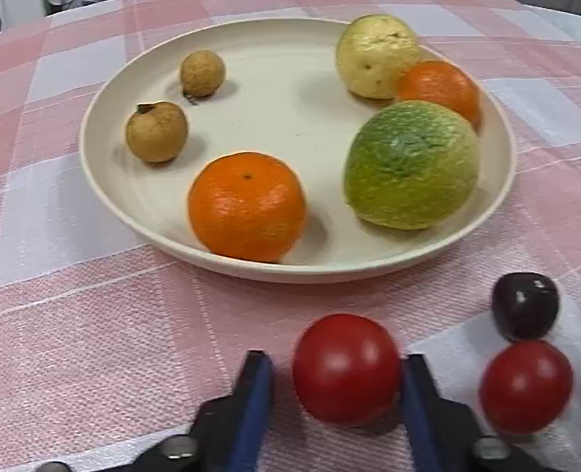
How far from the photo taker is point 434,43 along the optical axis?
30.7 cm

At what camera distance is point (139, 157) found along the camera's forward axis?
0.591ft

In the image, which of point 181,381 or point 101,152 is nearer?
point 181,381

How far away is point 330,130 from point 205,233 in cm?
10.2

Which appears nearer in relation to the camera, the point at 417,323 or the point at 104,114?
the point at 417,323

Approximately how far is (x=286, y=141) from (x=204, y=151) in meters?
0.039

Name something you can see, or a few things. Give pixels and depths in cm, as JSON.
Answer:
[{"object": "green-yellow fruit", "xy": [410, 163], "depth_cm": 13.7}, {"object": "larger red tomato", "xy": [347, 366], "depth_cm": 10.7}, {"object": "pale yellow fruit", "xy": [377, 54], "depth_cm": 19.8}, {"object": "plate", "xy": [112, 177], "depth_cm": 17.3}, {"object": "smaller red tomato", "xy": [524, 386], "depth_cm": 10.3}]

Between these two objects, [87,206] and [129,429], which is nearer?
[129,429]

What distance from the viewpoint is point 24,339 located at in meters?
0.136

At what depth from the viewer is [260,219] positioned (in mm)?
134

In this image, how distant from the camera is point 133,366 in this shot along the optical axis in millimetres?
133

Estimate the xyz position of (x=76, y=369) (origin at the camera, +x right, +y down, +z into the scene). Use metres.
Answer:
(-0.074, 0.044, 0.130)

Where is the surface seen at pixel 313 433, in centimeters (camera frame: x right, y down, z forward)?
(0.6, 5.9, 12.0)

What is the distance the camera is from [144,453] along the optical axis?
3.05 inches

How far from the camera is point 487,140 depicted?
0.190 m

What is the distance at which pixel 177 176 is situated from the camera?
18.6cm

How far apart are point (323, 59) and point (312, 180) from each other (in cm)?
10.8

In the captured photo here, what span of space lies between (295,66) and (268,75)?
0.019 metres
